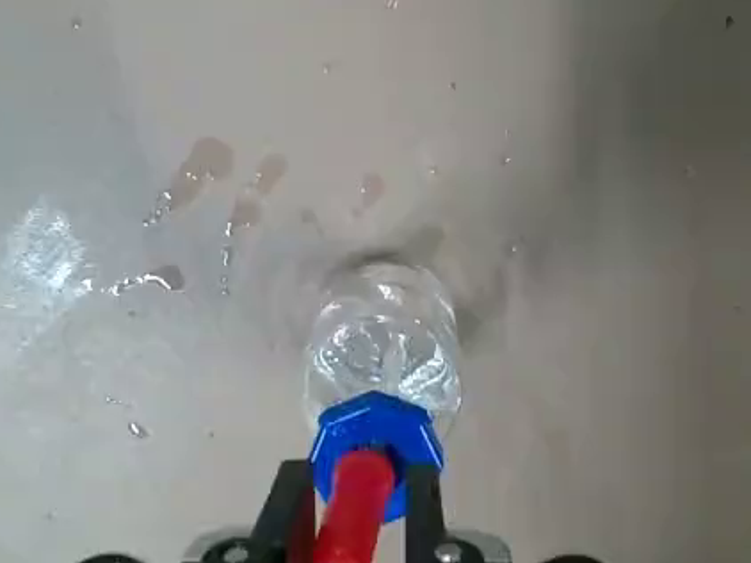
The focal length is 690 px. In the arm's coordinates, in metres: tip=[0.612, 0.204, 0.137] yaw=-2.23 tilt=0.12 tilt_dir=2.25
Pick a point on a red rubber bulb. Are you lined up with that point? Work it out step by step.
Red rubber bulb: at (340, 554)
Where the gripper would land: (363, 495)
Offset right in the picture ≈ -0.004 m
Offset up in the picture ≈ -0.005 m
Picture right, in the arm's axes = (cos(yaw), sin(yaw)) = (cos(-2.23), sin(-2.23)) = (-0.612, -0.790)
Picture up, in the arm's axes = (-sin(yaw), cos(yaw)) = (0.790, -0.612)
Move = offset right * picture right + offset up * picture up = -0.004 * (-0.612, -0.790) + (-0.005) * (0.790, -0.612) = (-0.002, 0.006) m
Target = tip + move = (0.612, 0.204) + (-0.002, 0.006) = (0.610, 0.210) m
Length of the move = sqrt((-0.002)^2 + 0.006^2) = 0.006 m
Lined up (within 0.02 m)? 0.006 < 0.02, so yes
